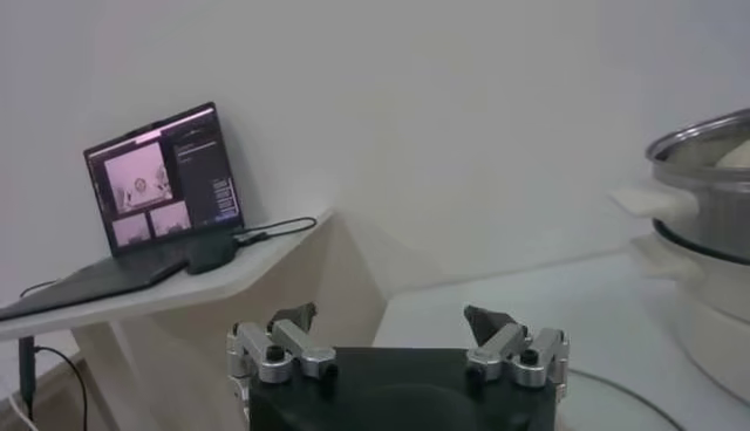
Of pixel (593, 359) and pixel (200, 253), pixel (200, 253) is higher.
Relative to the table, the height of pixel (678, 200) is 195 millimeters.
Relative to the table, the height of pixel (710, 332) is 63 millimeters.
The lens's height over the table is 330 millimeters.
